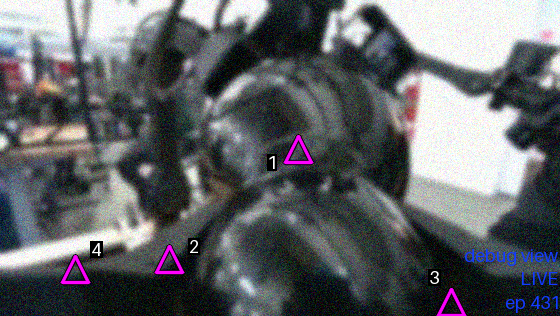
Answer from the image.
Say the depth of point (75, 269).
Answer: 4.0 cm
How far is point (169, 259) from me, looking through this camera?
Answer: 6.5 cm
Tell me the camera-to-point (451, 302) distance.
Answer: 7.1 cm
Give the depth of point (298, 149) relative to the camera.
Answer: 9.8 cm
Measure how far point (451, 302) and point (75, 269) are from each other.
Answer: 8.2 cm
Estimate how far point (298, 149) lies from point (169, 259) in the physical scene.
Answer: 5.3 cm
